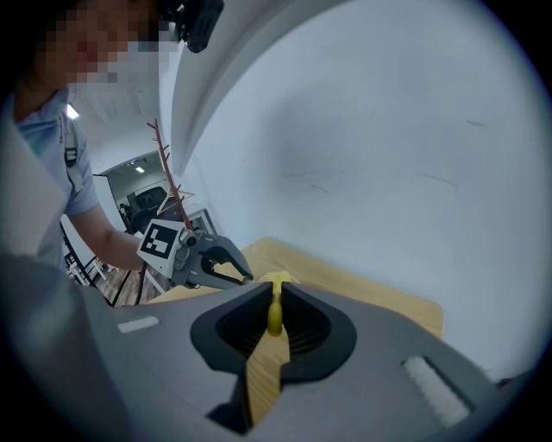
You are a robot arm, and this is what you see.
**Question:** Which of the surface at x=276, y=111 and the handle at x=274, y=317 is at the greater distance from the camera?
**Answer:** the surface at x=276, y=111

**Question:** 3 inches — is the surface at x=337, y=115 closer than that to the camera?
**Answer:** no

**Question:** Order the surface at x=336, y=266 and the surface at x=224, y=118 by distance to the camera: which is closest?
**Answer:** the surface at x=336, y=266

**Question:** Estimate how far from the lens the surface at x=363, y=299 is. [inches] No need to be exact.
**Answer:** 8 inches

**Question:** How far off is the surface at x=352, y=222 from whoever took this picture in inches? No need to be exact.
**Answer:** 10 inches

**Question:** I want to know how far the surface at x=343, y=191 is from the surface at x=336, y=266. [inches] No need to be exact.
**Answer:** 8 inches

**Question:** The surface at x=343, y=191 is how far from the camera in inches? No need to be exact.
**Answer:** 10 inches

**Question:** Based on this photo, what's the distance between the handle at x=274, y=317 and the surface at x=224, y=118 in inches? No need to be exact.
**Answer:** 24 inches

